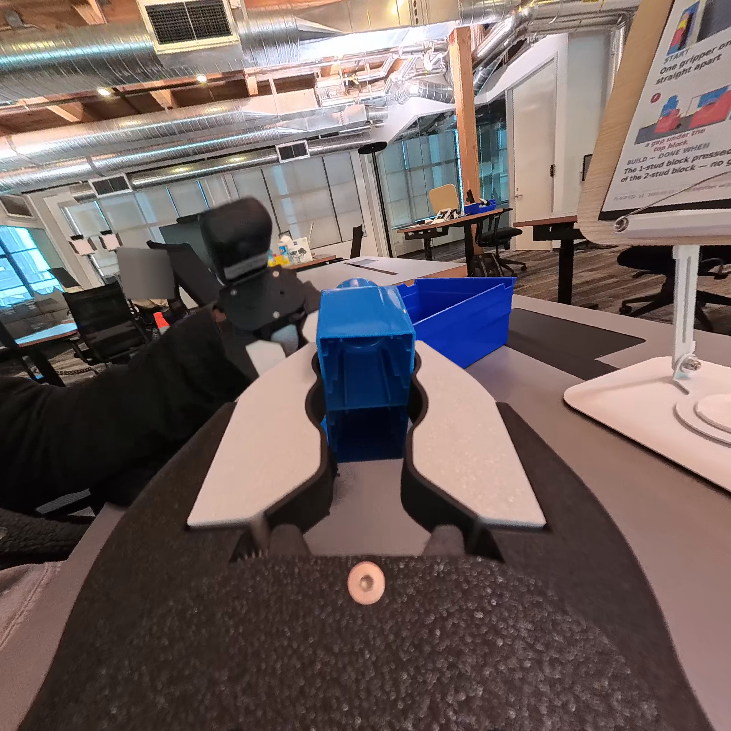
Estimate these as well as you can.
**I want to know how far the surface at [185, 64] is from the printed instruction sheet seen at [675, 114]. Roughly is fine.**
roughly 3.97 metres

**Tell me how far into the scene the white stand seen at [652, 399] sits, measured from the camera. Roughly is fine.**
roughly 0.30 metres

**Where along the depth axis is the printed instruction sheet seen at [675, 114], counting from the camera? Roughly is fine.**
roughly 0.25 metres

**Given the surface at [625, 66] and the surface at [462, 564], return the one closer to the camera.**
the surface at [462, 564]

